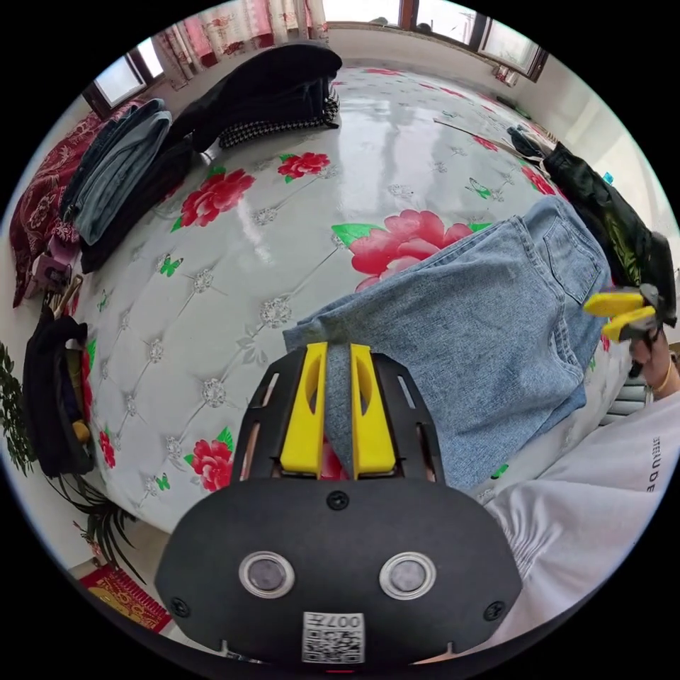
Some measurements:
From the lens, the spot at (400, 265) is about 37.0 cm away.
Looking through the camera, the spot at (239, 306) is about 37.2 cm away.
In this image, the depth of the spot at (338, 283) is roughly 37.0 cm.
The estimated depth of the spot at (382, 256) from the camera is 37.4 cm.
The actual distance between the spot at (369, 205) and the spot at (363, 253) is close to 14.3 cm.
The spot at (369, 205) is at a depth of 39.2 cm.
